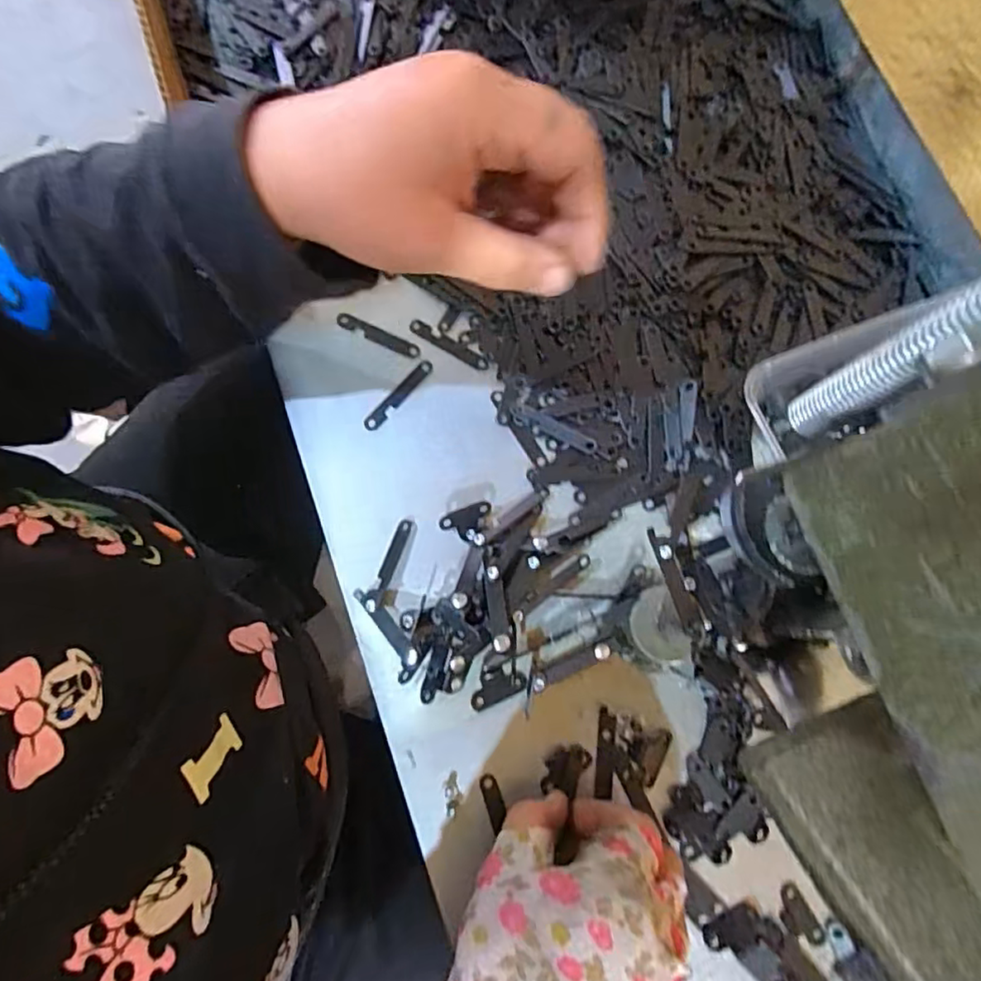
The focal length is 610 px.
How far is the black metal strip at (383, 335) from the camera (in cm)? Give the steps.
Opposite edges: (336, 317), (419, 355)
True size ≈ 5.3 cm
Size in pixels = sqrt((419 - 336)^2 + (355 - 317)^2) = 91 px
Distance from the camera = focal length * true size / size in pixels = 610 * 5.3 / 91 = 35.5 cm
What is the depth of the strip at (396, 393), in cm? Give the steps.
Opposite edges: (431, 362), (365, 429)
True size ≈ 5.3 cm
Size in pixels = sqrt((431 - 365)^2 + (429 - 362)^2) = 94 px
Distance from the camera = focal length * true size / size in pixels = 610 * 5.3 / 94 = 34.4 cm
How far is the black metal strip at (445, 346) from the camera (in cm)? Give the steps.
Opposite edges: (410, 323), (488, 367)
True size ≈ 5.2 cm
Size in pixels = sqrt((488 - 410)^2 + (367 - 323)^2) = 90 px
Distance from the camera = focal length * true size / size in pixels = 610 * 5.2 / 90 = 35.2 cm
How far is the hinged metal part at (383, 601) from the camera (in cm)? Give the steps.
Opposite edges: (403, 519), (408, 670)
True size ≈ 7.8 cm
Size in pixels = sqrt((408 - 403)^2 + (670 - 519)^2) = 151 px
Distance from the camera = focal length * true size / size in pixels = 610 * 7.8 / 151 = 31.5 cm
